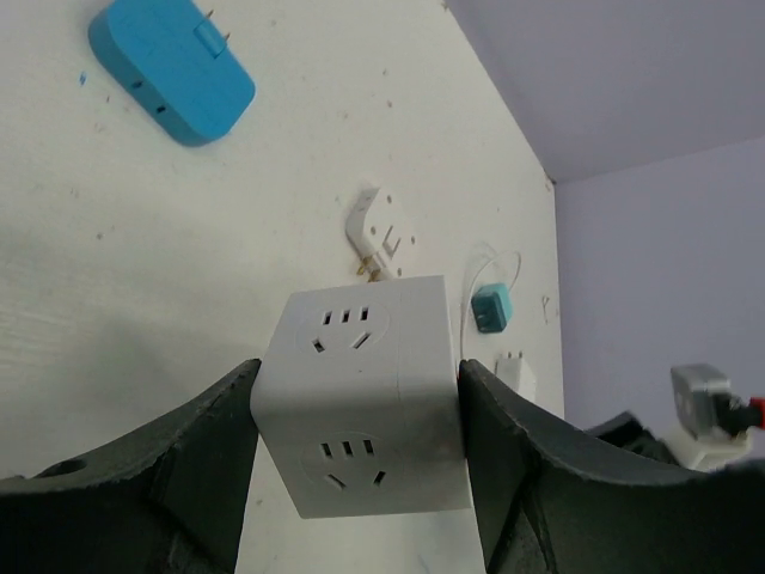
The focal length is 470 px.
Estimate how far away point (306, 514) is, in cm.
15.2
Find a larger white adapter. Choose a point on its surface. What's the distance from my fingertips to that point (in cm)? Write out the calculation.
Where the fingertips would meet: at (364, 367), depth ≈ 14.8 cm
Larger white adapter: at (354, 403), depth ≈ 12.4 cm
Ahead = object depth - fingertip depth = 12.4 - 14.8 = -2.4 cm
Right of the fingertips ≈ -0.1 cm
Down from the fingertips ≈ 0.6 cm
Distance = sqrt(ahead^2 + right^2 + down^2) = sqrt((-2.4)^2 + (-0.1)^2 + 0.6^2) = 2.5 cm
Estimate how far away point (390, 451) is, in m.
0.134
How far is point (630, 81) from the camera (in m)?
0.655
